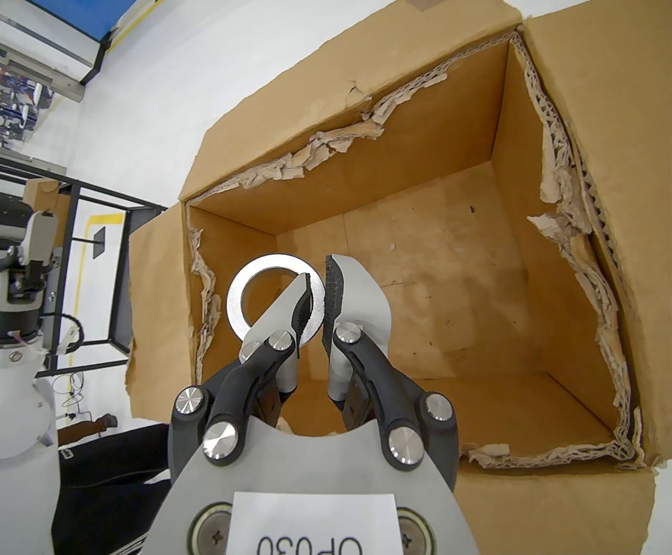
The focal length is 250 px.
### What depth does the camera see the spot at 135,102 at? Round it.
86 inches

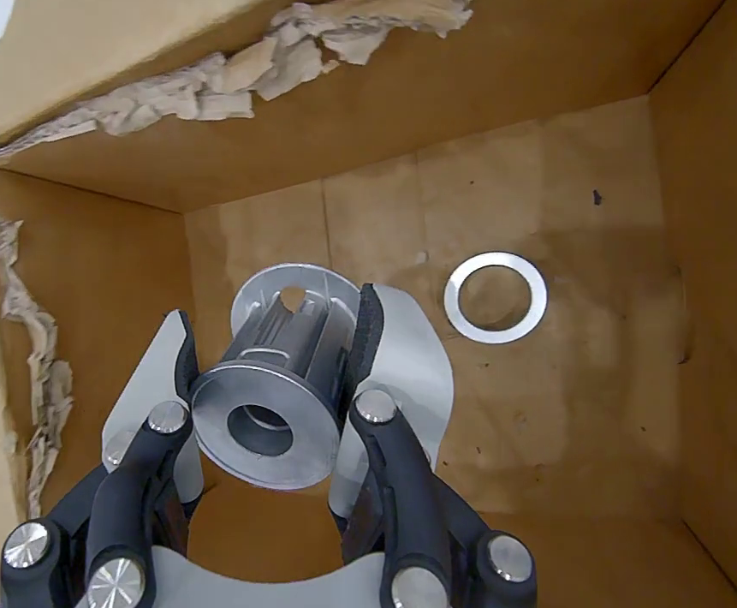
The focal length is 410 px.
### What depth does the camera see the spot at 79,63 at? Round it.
6 inches

